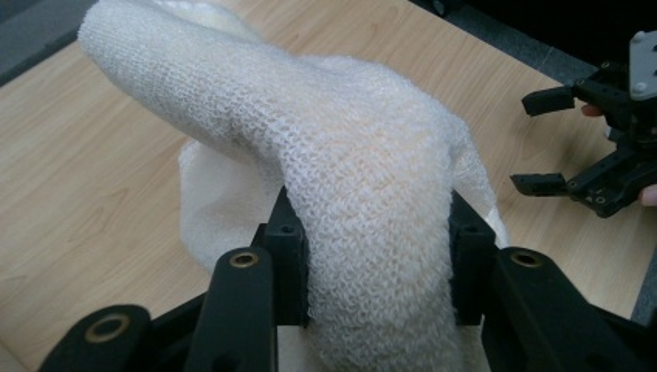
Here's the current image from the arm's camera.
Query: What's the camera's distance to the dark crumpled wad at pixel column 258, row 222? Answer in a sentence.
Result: This image doesn't seem to have a dark crumpled wad in it.
Query: How far into the scene is point column 61, row 174, counting from the camera? Answer in a sentence.
Result: Along the camera's viewing axis, point column 61, row 174 is 30.6 centimeters out.
